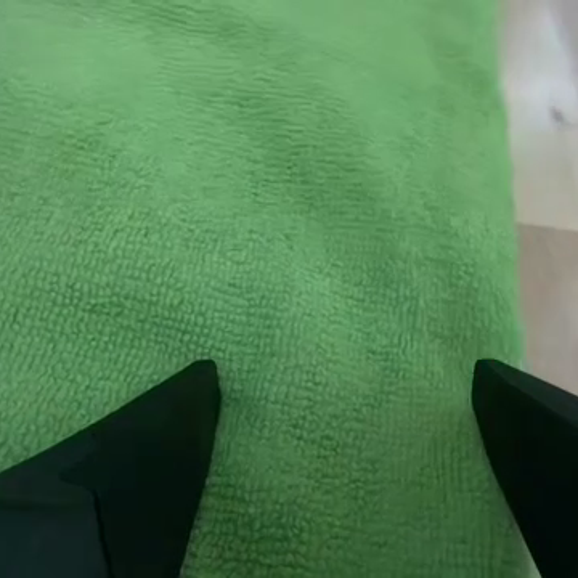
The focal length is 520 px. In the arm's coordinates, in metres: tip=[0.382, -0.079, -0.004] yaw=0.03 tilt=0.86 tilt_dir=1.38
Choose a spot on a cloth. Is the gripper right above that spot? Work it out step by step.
Cloth: pixel (345, 387)
Spot straight below the gripper: (342, 385)
Gap right in the image ≈ 0.001 m
Gap up in the image ≈ -0.001 m
Image right, in the arm's axes = (cos(yaw), sin(yaw)) = (cos(0.03), sin(0.03)) = (1.000, 0.030)
Image up, in the arm's axes = (-sin(yaw), cos(yaw)) = (-0.030, 1.000)
Move = gap right × image right + gap up × image up = 0.001 × (1.000, 0.030) + (-0.001) × (-0.030, 1.000) = (0.001, -0.001) m
New position = tip + move = (0.382, -0.079) + (0.001, -0.001) = (0.383, -0.080) m
Distance to move = √(0.001² + (-0.001)²) = 0.001 m
Lined up (within 0.02 m)? 0.001 < 0.02, so yes
